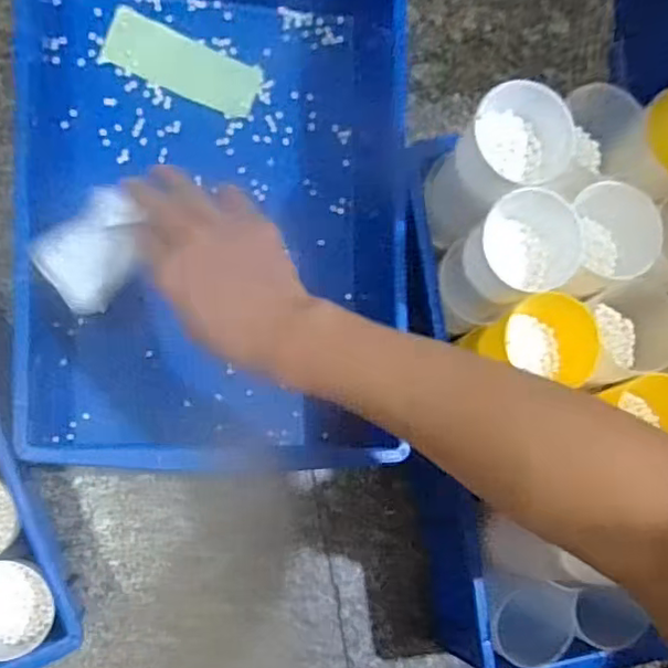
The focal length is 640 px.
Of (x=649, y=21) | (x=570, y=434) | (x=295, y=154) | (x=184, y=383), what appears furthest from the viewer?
(x=649, y=21)

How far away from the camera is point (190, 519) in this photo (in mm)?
504

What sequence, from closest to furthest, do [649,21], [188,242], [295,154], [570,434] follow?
[570,434] → [188,242] → [295,154] → [649,21]

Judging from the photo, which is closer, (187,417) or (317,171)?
(187,417)

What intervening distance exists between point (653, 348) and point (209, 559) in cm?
36.3

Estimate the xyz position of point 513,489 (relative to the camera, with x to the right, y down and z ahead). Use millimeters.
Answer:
(82, 76, 304)

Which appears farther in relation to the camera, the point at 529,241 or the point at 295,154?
the point at 295,154

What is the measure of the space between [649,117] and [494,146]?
101mm

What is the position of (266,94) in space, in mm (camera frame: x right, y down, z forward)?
(-64, -190, 600)

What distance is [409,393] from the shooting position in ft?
1.07

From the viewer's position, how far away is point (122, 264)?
45.4 centimetres

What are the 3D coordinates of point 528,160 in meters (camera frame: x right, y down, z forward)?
(0.121, -0.103, 0.478)

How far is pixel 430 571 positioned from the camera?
55.1 centimetres

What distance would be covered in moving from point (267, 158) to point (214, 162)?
4.5cm

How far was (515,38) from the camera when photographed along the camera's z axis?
0.69m

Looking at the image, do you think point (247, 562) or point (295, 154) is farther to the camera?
point (295, 154)

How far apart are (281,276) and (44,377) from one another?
0.24 metres

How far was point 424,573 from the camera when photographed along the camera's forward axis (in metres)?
0.55

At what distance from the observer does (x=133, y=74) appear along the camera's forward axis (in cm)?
57.1

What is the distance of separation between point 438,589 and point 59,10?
56.6 centimetres

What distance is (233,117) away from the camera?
58.6 cm

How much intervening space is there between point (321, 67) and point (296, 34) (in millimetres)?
34

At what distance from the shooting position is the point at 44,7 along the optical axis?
1.766 ft
